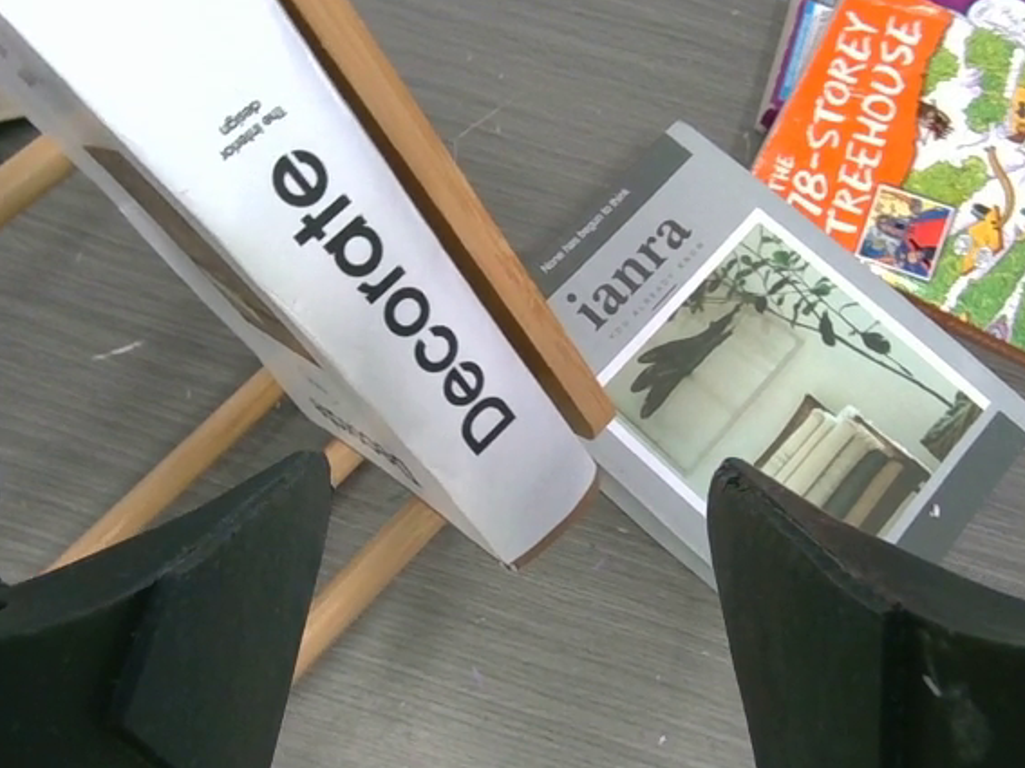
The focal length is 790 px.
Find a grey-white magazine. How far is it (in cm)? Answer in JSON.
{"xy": [771, 362], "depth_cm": 35.4}
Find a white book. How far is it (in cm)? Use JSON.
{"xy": [216, 136], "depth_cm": 14.8}
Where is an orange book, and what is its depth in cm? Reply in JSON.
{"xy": [1009, 185], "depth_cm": 37.8}
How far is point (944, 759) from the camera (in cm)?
6.6
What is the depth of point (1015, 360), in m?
0.393
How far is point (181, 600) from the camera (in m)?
0.088
